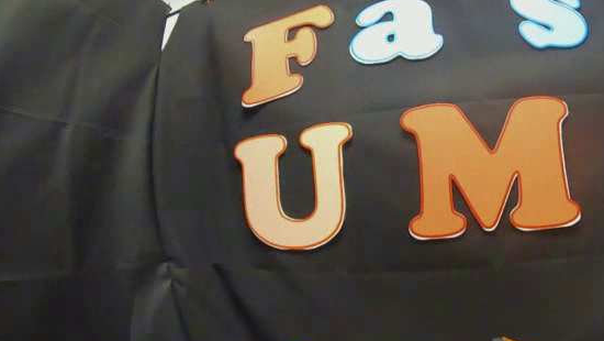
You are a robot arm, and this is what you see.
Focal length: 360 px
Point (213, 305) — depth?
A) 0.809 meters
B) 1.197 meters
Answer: A
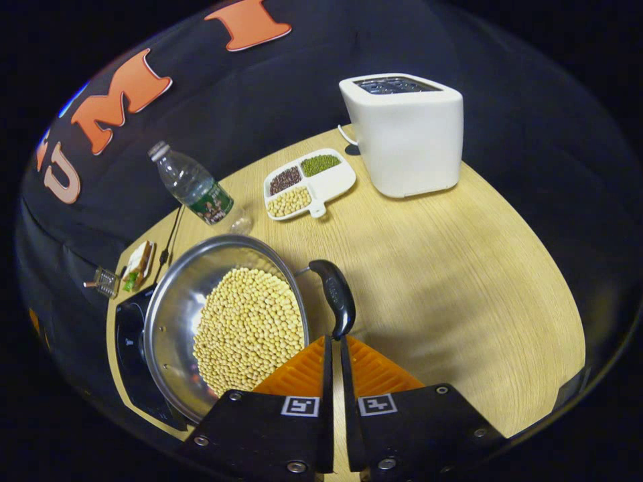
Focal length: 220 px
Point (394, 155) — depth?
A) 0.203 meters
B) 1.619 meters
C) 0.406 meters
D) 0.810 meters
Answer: A
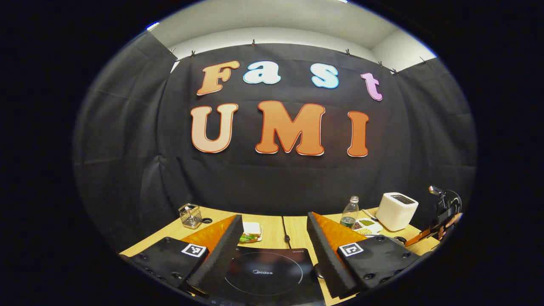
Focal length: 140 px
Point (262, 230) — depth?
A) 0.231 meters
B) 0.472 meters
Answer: B
